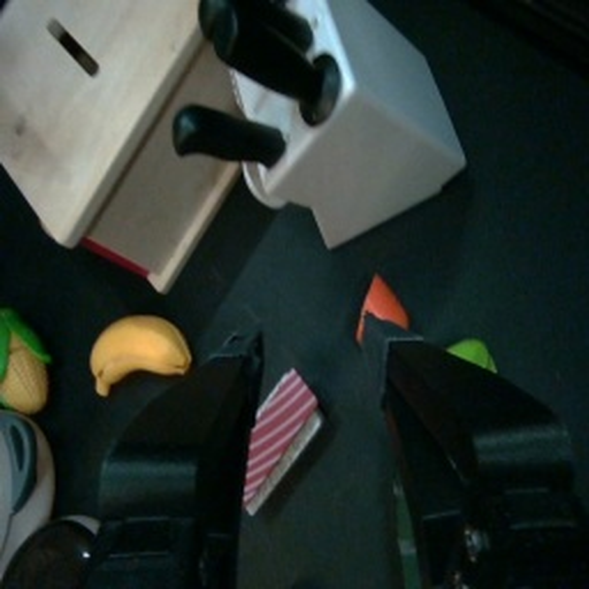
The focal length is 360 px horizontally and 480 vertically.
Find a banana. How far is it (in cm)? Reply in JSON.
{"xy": [129, 343], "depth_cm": 28.4}
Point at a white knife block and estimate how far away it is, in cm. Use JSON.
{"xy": [389, 141], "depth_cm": 19.1}
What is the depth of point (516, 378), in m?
0.231
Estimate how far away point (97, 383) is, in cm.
30.4
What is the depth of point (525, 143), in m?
0.256
